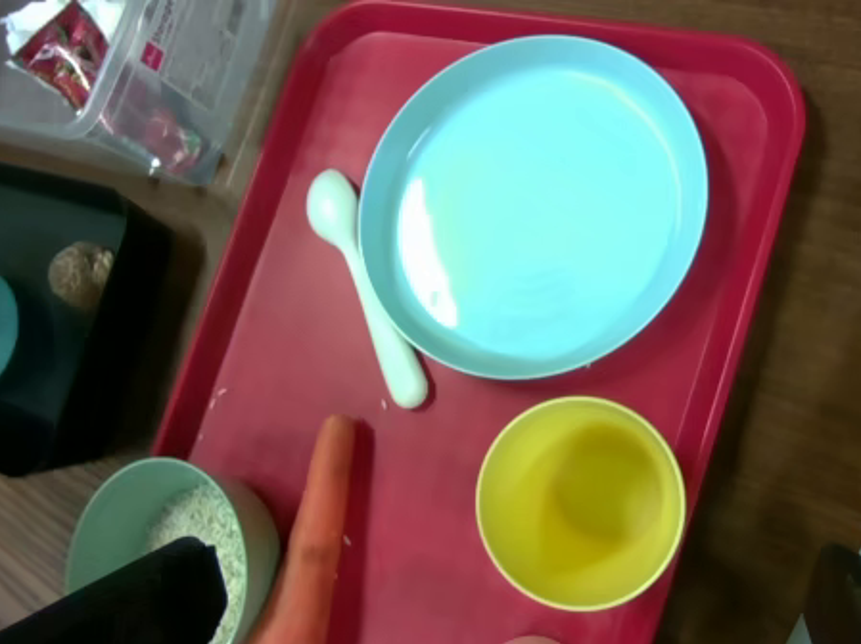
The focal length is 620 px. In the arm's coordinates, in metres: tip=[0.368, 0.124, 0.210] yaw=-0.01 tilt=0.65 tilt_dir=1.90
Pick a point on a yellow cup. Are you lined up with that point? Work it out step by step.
Yellow cup: pixel (583, 501)
Where the gripper would land, going straight down: (618, 496)
Error right in the picture ≈ -0.017 m
Error up in the picture ≈ -0.002 m
Picture right, in the arm's axes = (cos(yaw), sin(yaw)) = (cos(-0.01), sin(-0.01)) = (1.000, -0.010)
Picture up, in the arm's axes = (-sin(yaw), cos(yaw)) = (0.010, 1.000)
Move = error right × picture right + error up × picture up = -0.017 × (1.000, -0.010) + (-0.002) × (0.010, 1.000) = (-0.017, -0.002) m
Goal = tip + move = (0.368, 0.124) + (-0.017, -0.002) = (0.351, 0.122) m
Distance to move = √((-0.017)² + (-0.002)²) = 0.017 m
Lined up (within 0.02 m)? 0.017 < 0.02, so yes
